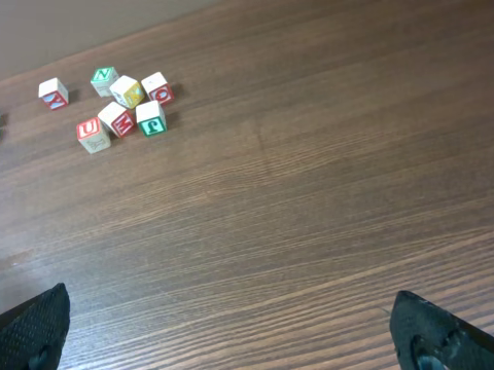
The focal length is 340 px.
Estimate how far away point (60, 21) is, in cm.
54.3
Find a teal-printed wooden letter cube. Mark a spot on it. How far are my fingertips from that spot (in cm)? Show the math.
Where the fingertips would meet: at (229, 306), depth ≈ 9.5 cm
Teal-printed wooden letter cube: at (149, 113), depth ≈ 42.5 cm
Forward = object depth - fingertip depth = 42.5 - 9.5 = 33.0 cm
Right of the fingertips ≈ -10.3 cm
Down from the fingertips ≈ -12.5 cm
Distance = sqrt(forward^2 + right^2 + down^2) = sqrt(33.0^2 + (-10.3)^2 + (-12.5)^2) = 36.8 cm
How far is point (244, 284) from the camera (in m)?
0.31
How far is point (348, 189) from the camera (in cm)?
34.2
